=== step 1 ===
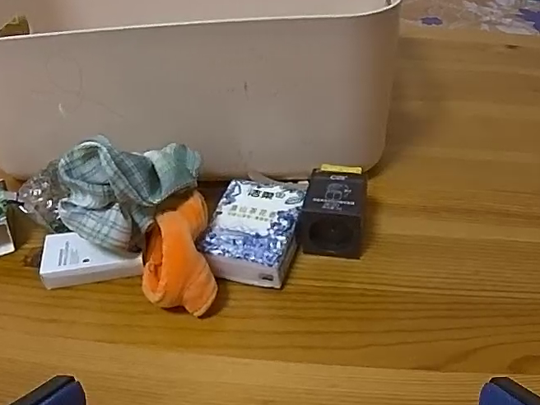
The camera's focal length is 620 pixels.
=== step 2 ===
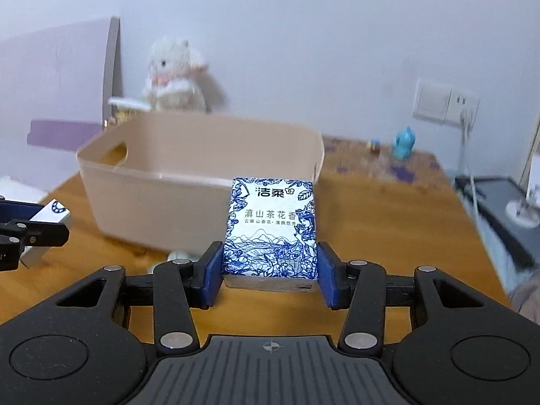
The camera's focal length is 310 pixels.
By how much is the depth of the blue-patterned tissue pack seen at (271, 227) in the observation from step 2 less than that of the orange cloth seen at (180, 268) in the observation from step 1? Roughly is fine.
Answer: 168 millimeters.
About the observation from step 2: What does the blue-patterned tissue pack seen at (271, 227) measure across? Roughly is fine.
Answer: 42 millimeters.
